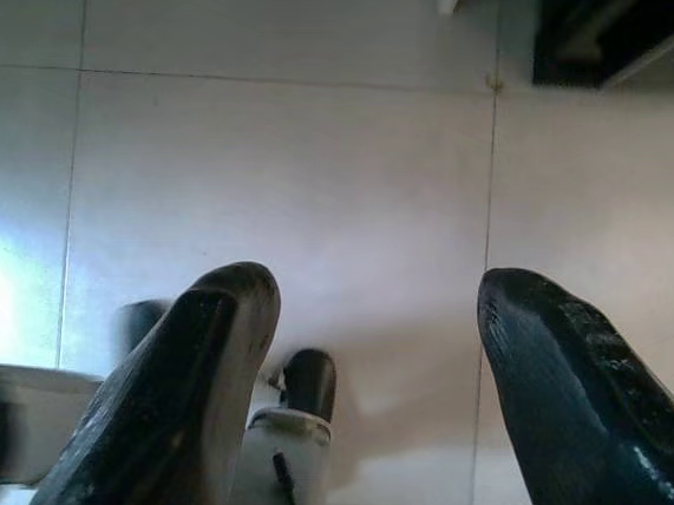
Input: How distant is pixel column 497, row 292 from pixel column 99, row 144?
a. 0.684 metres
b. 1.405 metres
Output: a
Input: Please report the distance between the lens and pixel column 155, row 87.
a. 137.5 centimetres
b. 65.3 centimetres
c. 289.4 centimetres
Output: b
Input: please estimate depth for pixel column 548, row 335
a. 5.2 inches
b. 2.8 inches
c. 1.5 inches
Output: b
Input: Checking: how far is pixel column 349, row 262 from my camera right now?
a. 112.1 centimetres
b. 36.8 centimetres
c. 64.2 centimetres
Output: c
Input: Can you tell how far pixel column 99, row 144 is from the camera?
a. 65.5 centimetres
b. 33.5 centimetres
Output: a
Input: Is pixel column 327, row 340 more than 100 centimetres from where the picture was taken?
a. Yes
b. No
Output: b
